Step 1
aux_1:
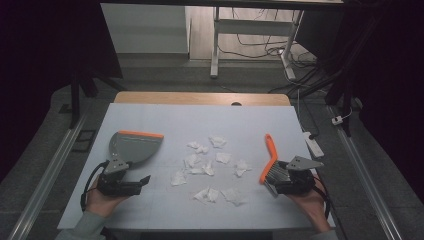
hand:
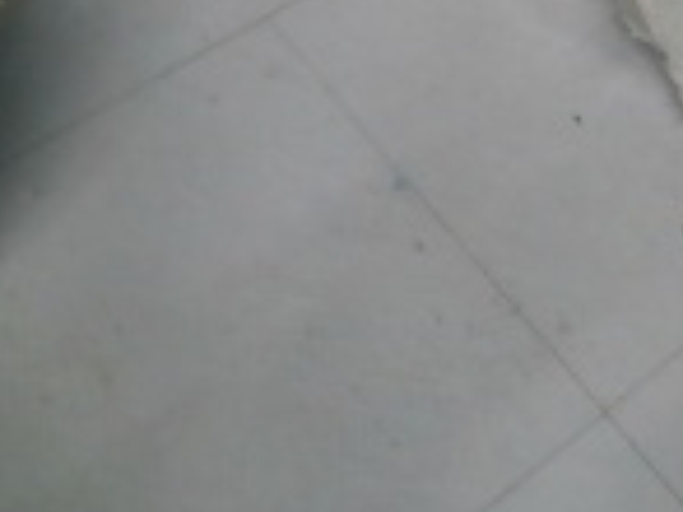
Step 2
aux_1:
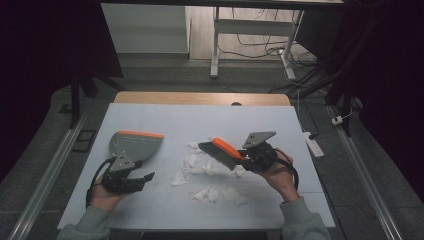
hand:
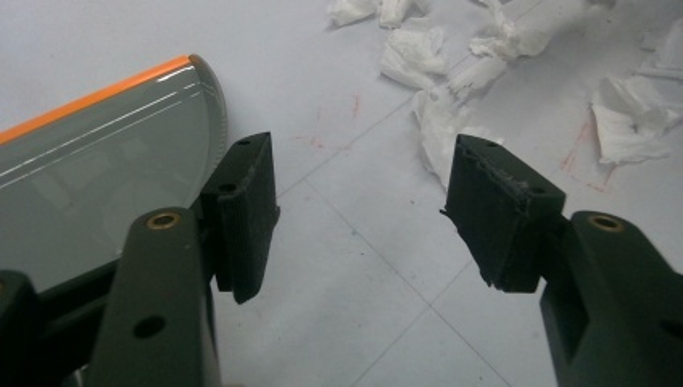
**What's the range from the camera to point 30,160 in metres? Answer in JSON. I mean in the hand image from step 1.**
{"answer_m": 0.176}

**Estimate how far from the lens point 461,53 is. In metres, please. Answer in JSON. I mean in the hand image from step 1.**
{"answer_m": 0.191}

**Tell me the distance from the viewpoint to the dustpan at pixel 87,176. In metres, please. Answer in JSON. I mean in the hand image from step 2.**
{"answer_m": 0.198}

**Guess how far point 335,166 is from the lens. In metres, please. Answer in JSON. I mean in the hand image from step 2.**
{"answer_m": 0.201}

